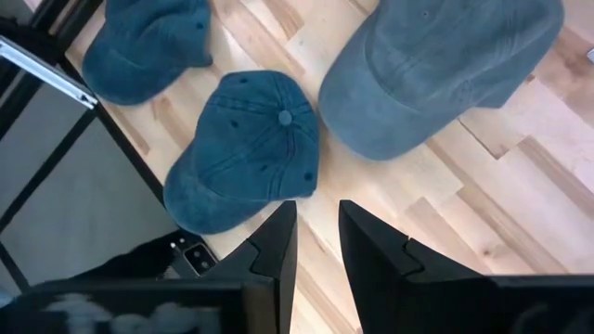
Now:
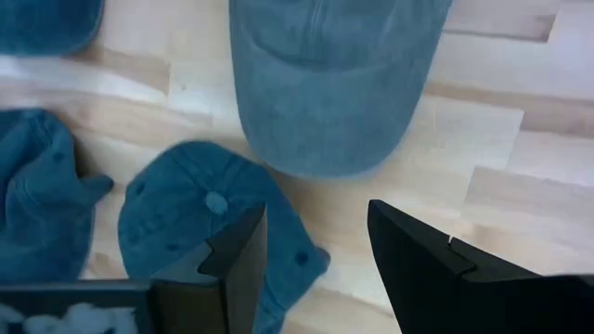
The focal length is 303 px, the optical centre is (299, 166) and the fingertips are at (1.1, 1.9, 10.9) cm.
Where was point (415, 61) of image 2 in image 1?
[433, 123]
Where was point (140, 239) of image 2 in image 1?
[225, 108]
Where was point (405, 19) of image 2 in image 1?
[444, 97]
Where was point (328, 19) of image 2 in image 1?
[410, 71]
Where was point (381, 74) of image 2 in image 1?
[414, 116]
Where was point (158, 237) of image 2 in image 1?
[235, 113]
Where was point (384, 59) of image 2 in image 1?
[420, 110]
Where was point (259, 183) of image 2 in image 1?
[312, 124]
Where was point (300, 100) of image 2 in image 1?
[365, 99]
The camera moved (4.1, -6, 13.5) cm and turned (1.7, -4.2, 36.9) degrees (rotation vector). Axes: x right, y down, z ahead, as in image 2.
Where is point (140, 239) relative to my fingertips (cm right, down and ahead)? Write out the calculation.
Match in image 1: (225, 108)
Lens distortion: small
Without the rotation = (225, 108) rotated by (-1.7, 4.2, -36.9) degrees = (230, 166)
Disparity in x = 230 - 140 = 90 px
Pixels from centre = 230 - 299 = -69 px
Depth = (focal length · move right - pixels from centre · move ahead) / disparity = (303 · 4.1 - (-69) · 13.5) / 90 = (1242.3 - (-931.5)) / 90 = 2173.8 / 90 = 24.2 cm
Right of the camera ≈ -12.9 cm
Down from the camera ≈ 5.9 cm
From the fingertips = (right, down, depth) - fingertips = (-12.9, 5.9, 24.2) - (1.1, 1.9, 10.9) = (-14.0, 4.0, 13.3) cm
Between the fingers? no
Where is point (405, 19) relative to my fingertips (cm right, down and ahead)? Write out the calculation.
Match in image 1: (444, 97)
Lens distortion: small
Without the rotation = (444, 97) rotated by (-1.7, 4.2, -36.9) degrees = (399, 22)
Disparity in x = 399 - 405 = -6 px, too small to triangulate
Estimated depth ≈ 17.8 cm
Right of the camera = (x - centre x) · depth / focal length = (405 - 299) · 17.8 / 303 = 6.2 cm
Down from the camera = (y - centre y) · depth / focal length = (19 - 166) · 17.8 / 303 = -8.6 cm
From the fingertips = (right, down, depth) - fingertips = (6.2, -8.6, 17.8) - (1.1, 1.9, 10.9) = (5.1, -10.5, 6.9) cm
Between the fingers? no
